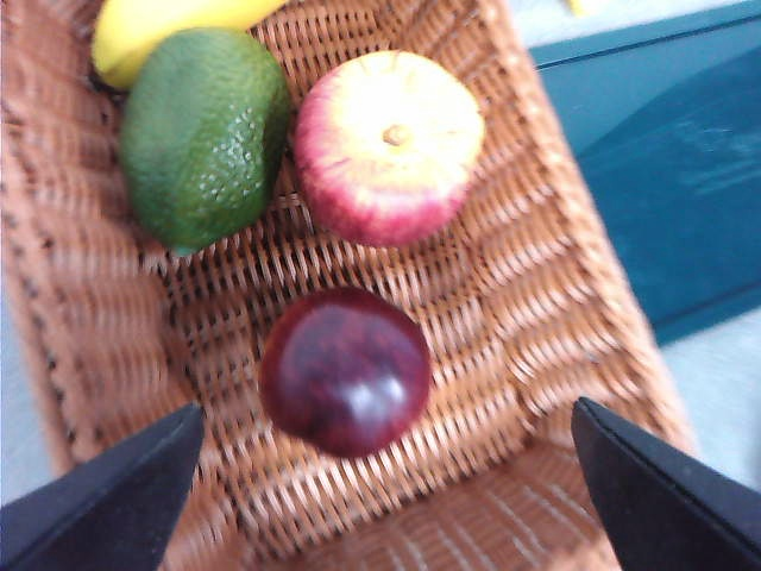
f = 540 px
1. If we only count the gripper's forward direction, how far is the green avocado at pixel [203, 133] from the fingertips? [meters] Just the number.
0.087
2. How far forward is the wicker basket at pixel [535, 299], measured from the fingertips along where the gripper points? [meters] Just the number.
0.102
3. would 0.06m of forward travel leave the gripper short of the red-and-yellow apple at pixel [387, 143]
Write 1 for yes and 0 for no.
1
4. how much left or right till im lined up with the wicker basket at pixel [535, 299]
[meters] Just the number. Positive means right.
0.059
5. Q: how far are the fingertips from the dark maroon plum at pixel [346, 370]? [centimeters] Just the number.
4.9
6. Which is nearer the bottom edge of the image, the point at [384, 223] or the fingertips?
the fingertips
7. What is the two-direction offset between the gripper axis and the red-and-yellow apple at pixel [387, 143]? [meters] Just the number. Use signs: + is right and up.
(-0.002, 0.052)
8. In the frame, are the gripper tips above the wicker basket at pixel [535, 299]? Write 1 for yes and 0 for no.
0
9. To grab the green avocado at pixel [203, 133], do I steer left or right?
left
